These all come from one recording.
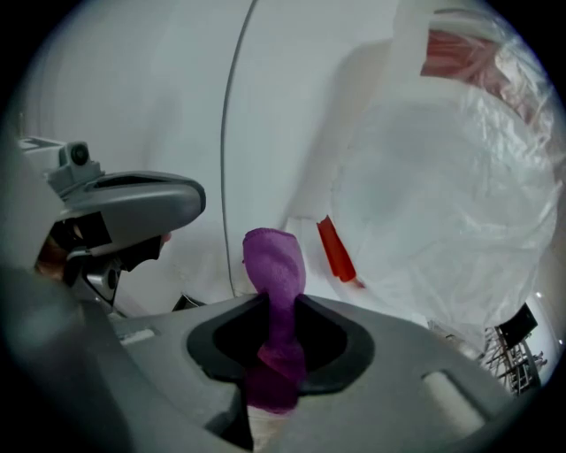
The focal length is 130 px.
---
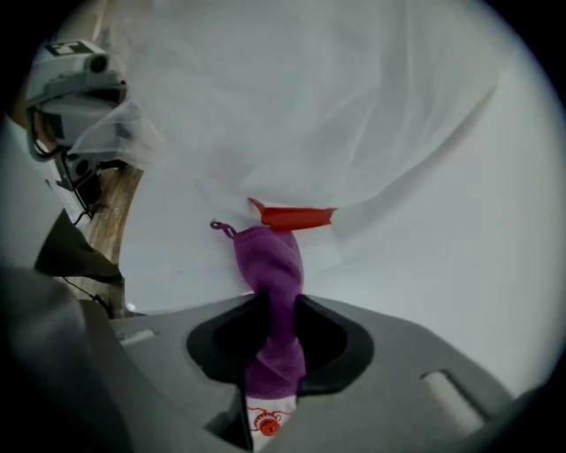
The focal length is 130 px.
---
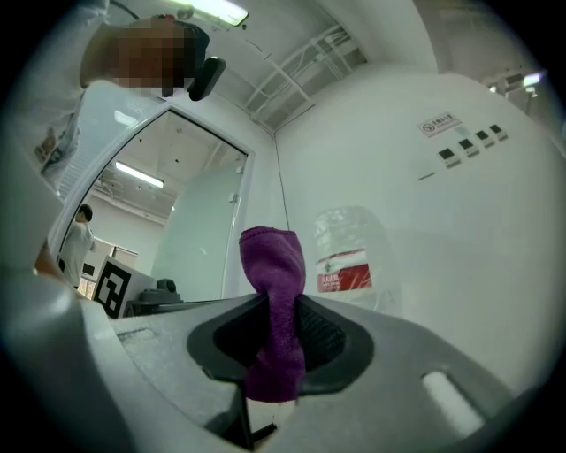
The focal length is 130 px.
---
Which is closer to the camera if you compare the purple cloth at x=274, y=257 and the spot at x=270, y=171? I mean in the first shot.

The purple cloth at x=274, y=257 sits closer.

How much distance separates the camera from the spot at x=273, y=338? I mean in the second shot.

It's about 8.8 centimeters away.

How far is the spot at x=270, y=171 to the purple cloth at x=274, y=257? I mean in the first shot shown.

Best guess: 20.7 centimeters.

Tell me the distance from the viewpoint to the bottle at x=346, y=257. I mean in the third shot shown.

Looks like 32.8 centimeters.

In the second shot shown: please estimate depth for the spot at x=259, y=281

Estimated at 9.8 centimeters.

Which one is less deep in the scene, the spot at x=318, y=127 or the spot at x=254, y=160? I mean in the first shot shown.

The spot at x=318, y=127.

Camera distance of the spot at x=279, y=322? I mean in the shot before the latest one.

The spot at x=279, y=322 sits about 8.8 centimeters away.

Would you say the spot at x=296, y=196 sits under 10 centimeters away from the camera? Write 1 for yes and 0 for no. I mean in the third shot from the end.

0

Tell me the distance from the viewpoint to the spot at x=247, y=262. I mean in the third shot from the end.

10.8 centimeters, roughly.

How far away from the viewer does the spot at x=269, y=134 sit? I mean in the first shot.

It's about 22.1 centimeters away.

